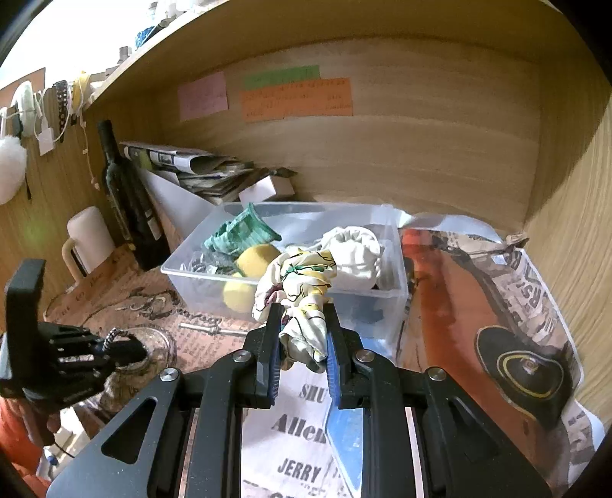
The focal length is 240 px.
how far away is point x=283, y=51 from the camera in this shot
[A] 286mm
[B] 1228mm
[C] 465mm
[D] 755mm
A
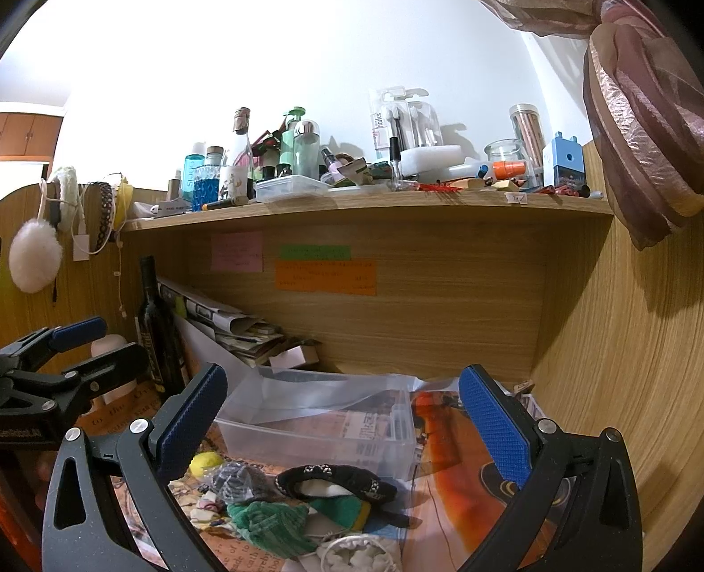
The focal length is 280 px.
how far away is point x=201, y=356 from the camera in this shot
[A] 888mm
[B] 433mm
B
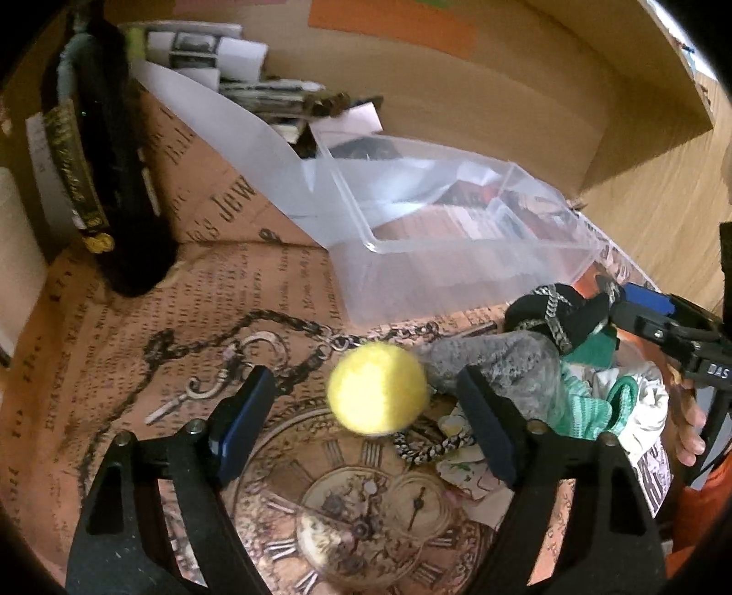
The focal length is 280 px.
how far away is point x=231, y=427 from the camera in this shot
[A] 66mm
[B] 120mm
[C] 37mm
A
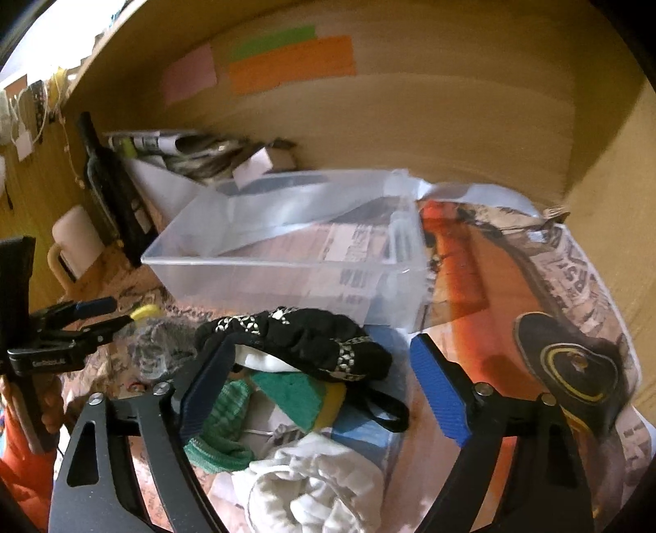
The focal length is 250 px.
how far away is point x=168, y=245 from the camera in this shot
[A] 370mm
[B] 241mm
B
